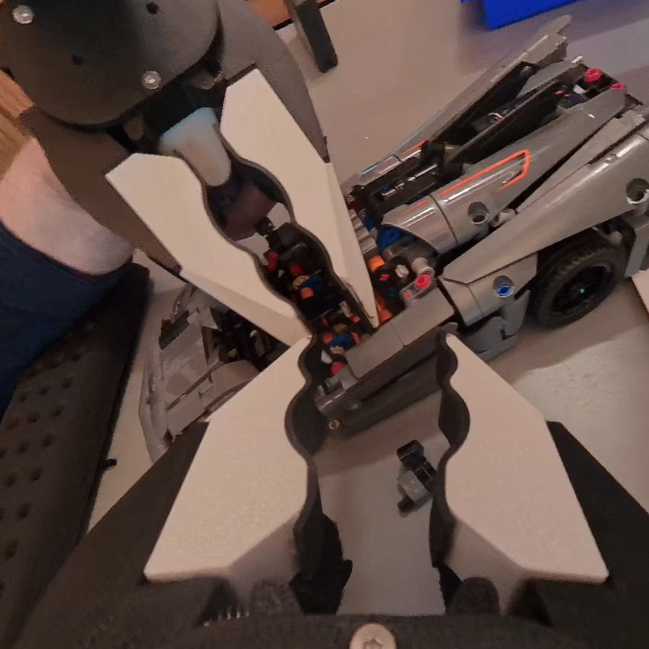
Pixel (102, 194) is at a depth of 0.161m.
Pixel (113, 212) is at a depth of 0.160m.
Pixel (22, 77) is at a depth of 0.160m.
